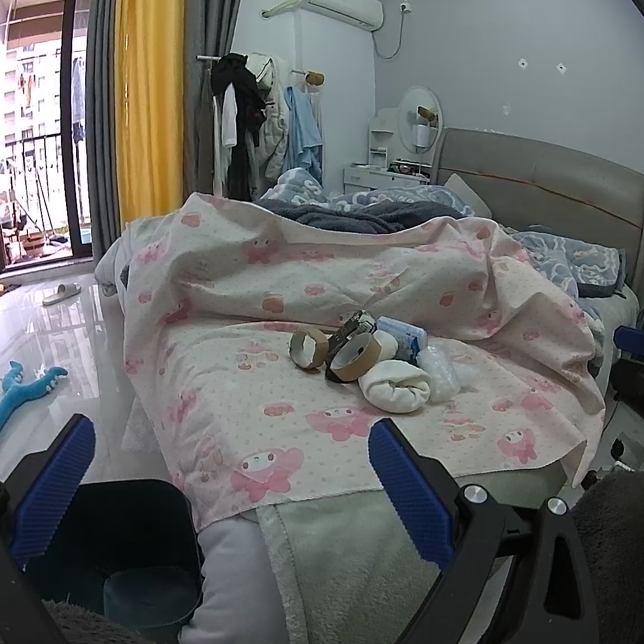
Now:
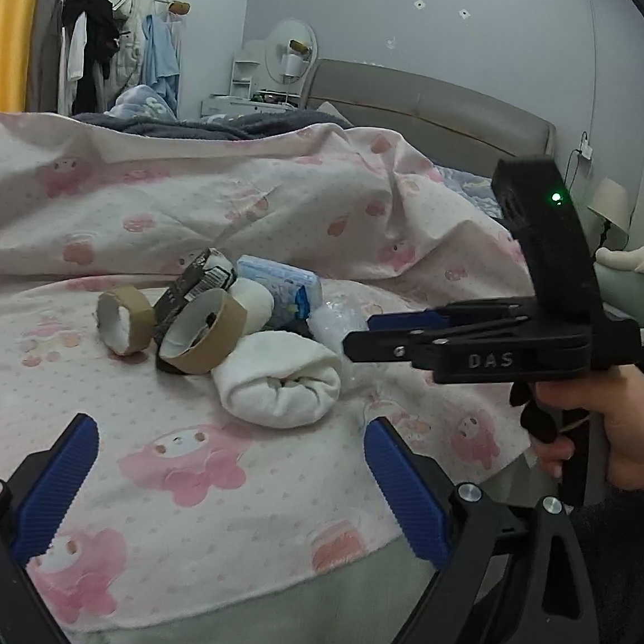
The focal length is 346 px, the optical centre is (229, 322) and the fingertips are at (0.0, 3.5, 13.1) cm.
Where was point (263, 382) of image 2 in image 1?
[386, 383]
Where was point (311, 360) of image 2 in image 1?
[414, 375]
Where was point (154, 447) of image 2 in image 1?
[324, 412]
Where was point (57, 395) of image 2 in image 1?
[265, 384]
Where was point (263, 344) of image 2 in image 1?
[388, 365]
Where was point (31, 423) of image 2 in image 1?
[248, 396]
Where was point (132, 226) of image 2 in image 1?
[310, 291]
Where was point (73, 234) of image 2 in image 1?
[270, 292]
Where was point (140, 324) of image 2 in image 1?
[320, 350]
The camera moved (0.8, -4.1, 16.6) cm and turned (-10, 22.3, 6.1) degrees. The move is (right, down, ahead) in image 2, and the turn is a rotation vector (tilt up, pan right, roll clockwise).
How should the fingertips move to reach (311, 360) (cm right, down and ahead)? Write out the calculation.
In image 1: (414, 375)
Lens distortion: too large to triangulate
Depth ≈ 19.3 cm
Right of the camera = (x − centre x) × depth ÷ focal length = (311 − 229) × 19.3 ÷ 346 = 4.6 cm
Down from the camera = (y − centre y) × depth ÷ focal length = (360 − 322) × 19.3 ÷ 346 = 2.1 cm
Offset = (right, down, depth) − fingertips = (4.6, 2.1, 19.3) − (0.0, 3.5, 13.1) = (4.6, -1.4, 6.2) cm
Between the fingers? no
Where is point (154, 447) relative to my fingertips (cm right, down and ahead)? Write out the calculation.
In image 1: (324, 412)
Lens distortion: small
Corrected for the turn = (324, 412) rotated by (10, -22.3, -6.1) degrees = (191, 344)
Shift in y = 344 − 447 = -103 px
Pixels from centre = 344 − 322 = 22 px
Depth = (focal length × move down − pixels from centre × move ahead) ÷ shift = (346 × (-4.1) − 22 × 16.6) ÷ (-103) = (-1418.6 − 365.2) ÷ (-103) = -1783.8 ÷ (-103) = 17.3 cm
Right of the camera ≈ -4.0 cm
Down from the camera ≈ 6.7 cm
Offset = (right, down, depth) − fingertips = (-4.0, 6.7, 17.3) − (0.0, 3.5, 13.1) = (-4.0, 3.2, 4.2) cm
Between the fingers? no
